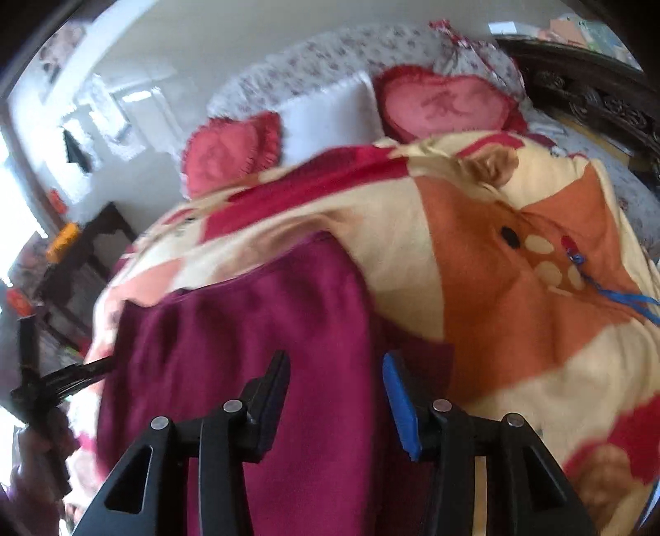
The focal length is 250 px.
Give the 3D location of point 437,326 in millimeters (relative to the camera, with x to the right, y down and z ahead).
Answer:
(75, 24, 170)

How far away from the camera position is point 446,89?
18.75 inches

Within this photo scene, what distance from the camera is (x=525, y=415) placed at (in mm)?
112

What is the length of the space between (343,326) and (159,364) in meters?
0.211

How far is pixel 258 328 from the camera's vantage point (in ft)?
0.628

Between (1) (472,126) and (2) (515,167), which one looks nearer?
(2) (515,167)

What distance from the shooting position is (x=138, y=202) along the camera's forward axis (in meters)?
1.254

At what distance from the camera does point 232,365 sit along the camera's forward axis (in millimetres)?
182

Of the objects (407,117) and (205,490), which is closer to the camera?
(205,490)

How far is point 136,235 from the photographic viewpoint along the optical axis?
57.33 inches

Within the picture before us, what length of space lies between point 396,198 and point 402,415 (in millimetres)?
208

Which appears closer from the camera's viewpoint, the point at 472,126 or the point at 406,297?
the point at 406,297

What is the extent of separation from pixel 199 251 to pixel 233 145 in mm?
479

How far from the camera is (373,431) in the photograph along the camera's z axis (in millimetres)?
114

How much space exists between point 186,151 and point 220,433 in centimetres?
102.3

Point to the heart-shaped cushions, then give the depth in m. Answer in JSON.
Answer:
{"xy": [231, 152], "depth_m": 0.616}

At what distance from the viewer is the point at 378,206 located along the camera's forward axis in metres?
0.233

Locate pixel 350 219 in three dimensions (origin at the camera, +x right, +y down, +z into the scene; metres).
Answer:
(0.018, -0.068, 0.233)
